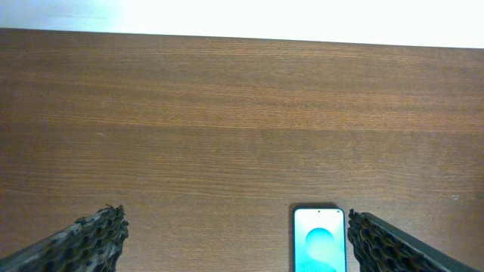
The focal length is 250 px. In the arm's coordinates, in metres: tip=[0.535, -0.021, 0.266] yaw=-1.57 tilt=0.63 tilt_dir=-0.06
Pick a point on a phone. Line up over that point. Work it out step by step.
Phone: pixel (320, 238)
Where the gripper would land: (231, 191)
Offset right in the picture ≈ 0.129 m
Offset up in the picture ≈ -0.065 m
Picture right, in the arm's axes = (cos(yaw), sin(yaw)) = (cos(-1.57), sin(-1.57)) = (0.001, -1.000)
Picture up, in the arm's axes = (-sin(yaw), cos(yaw)) = (1.000, 0.001)
Move = offset right × picture right + offset up × picture up = 0.129 × (0.001, -1.000) + (-0.065) × (1.000, 0.001) = (-0.065, -0.129) m
Target = tip + move = (0.535, -0.021) + (-0.065, -0.129) = (0.470, -0.150) m
Length of the move = √((-0.065)² + (-0.129)²) = 0.144 m
Already lined up (within 0.02 m)? 0.144 ≥ 0.02, so no
